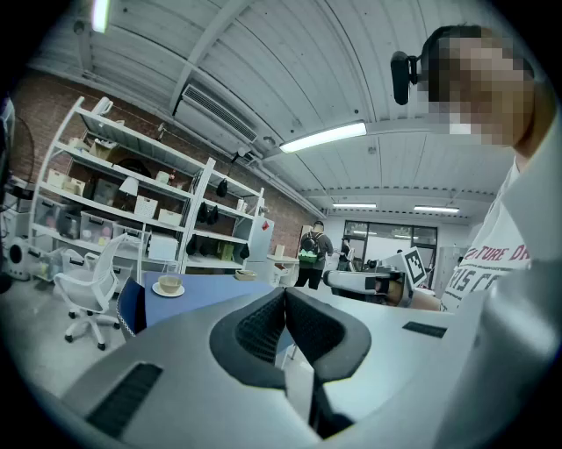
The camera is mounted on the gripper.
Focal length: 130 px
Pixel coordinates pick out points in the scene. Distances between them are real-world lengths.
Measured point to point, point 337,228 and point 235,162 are 4.48 m apart.
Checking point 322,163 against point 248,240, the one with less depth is point 248,240.
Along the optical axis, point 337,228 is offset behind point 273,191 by 1.73 m.
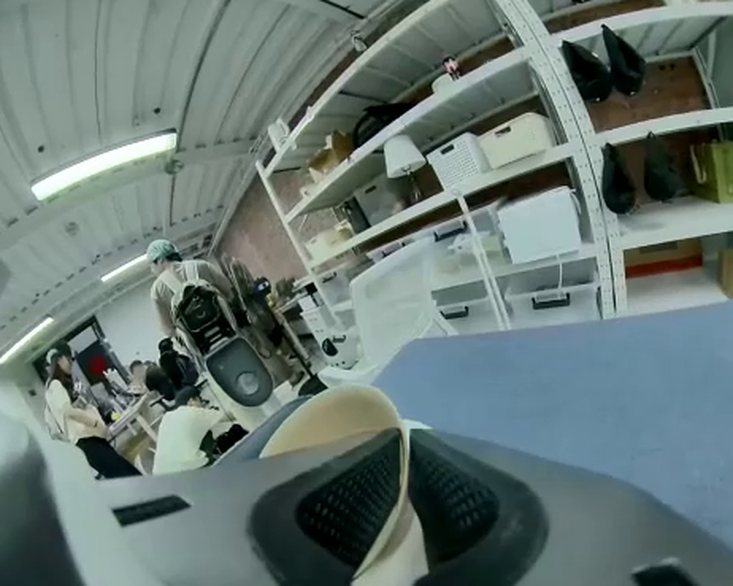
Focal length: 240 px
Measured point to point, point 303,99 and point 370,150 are 1.53 m apart.
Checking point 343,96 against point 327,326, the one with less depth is point 343,96.
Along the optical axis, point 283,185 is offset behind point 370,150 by 1.51 m.
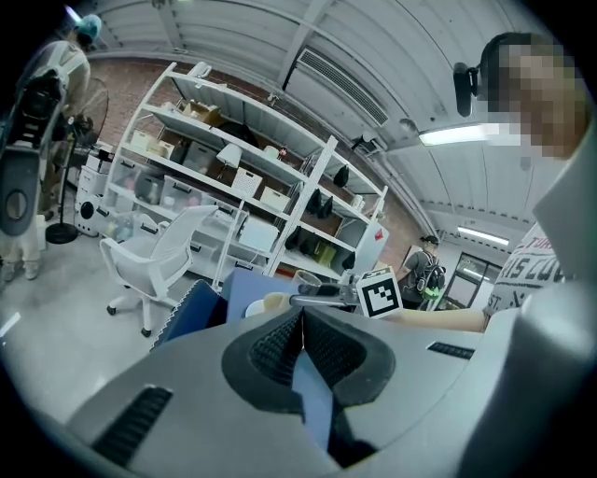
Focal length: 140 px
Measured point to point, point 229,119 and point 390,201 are 3.19 m apart.
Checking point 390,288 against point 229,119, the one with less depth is point 390,288.
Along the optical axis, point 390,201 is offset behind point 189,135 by 1.45 m.
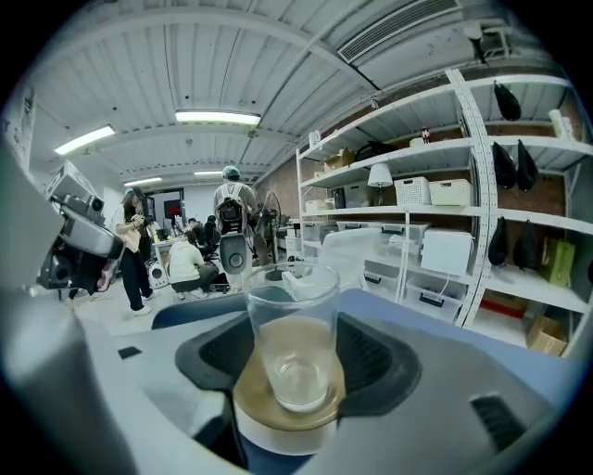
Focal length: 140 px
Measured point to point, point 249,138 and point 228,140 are 0.48 m apart.
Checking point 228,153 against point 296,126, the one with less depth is point 296,126.
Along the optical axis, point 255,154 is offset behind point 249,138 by 0.79 m.
